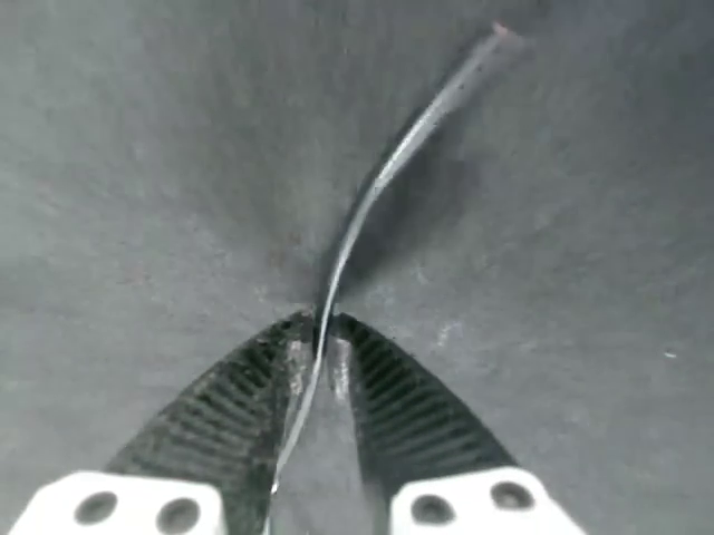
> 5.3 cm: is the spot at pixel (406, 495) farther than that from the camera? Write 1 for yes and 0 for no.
1
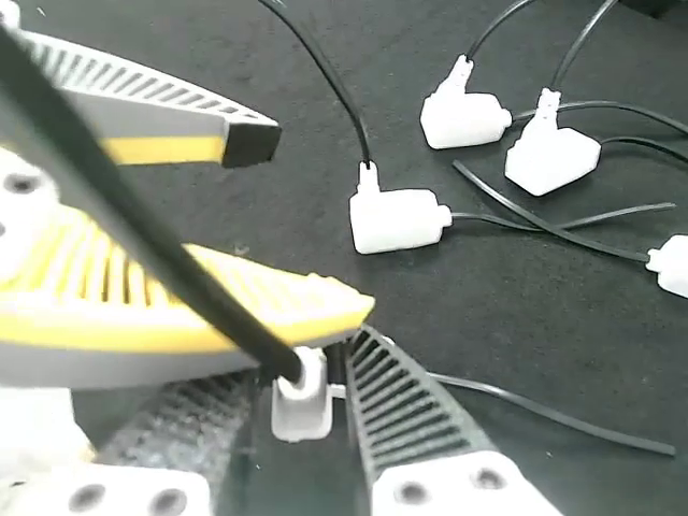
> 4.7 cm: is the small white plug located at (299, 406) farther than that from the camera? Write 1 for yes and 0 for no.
1
